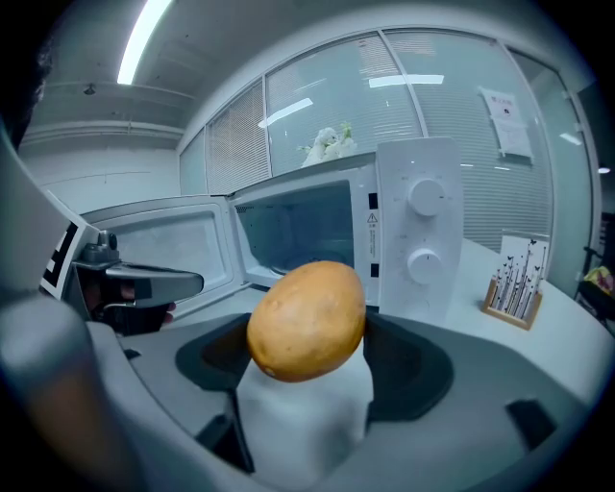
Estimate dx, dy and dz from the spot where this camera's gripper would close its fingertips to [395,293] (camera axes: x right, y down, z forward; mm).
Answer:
(123, 12, 63)

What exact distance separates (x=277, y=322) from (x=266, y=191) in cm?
26.5

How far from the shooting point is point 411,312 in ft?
0.531

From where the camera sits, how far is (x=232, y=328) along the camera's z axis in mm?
61

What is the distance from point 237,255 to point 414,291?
370mm

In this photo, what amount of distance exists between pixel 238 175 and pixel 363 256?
4.698 feet

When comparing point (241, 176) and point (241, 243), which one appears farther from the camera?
point (241, 176)

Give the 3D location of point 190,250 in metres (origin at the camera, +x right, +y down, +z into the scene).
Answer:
(-0.255, 0.013, 0.267)

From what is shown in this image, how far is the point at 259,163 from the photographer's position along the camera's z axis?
109.4cm

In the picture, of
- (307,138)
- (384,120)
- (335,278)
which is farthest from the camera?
(307,138)

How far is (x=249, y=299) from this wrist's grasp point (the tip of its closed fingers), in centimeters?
26.1

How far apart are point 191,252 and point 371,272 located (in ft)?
1.171

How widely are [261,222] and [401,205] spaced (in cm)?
37.3

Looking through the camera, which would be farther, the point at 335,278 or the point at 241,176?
the point at 241,176

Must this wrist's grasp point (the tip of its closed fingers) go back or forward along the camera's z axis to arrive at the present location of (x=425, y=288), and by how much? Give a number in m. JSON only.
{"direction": "forward", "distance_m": 0.041}

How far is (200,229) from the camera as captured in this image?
0.927 ft

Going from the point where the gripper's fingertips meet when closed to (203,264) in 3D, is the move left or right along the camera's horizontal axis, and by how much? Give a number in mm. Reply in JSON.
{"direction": "left", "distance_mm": 232}

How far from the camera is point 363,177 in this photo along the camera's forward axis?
0.185 m

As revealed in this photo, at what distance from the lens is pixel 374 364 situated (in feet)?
0.213

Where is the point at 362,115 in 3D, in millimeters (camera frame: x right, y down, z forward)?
(335, -785, 680)

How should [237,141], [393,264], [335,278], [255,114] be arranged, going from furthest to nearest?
[237,141] → [255,114] → [393,264] → [335,278]

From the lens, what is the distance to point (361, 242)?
20.8 cm

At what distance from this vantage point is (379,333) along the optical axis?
64 millimetres

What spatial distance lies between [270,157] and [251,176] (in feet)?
0.840

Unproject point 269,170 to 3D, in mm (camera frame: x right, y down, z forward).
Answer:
(-305, -590, 1065)

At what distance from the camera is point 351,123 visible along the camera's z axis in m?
0.724

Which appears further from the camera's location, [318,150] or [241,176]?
[241,176]
